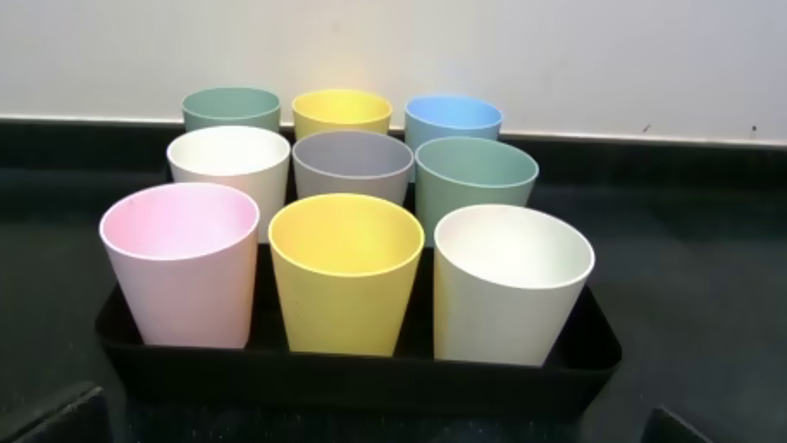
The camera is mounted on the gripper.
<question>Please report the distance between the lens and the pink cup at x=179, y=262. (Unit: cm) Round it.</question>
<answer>25 centimetres</answer>
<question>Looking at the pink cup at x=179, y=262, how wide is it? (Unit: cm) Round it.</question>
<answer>7 centimetres</answer>
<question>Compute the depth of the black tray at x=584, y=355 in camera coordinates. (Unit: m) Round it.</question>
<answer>0.31 metres</answer>
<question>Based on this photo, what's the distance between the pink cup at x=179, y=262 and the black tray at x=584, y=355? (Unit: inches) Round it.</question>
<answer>9 inches</answer>
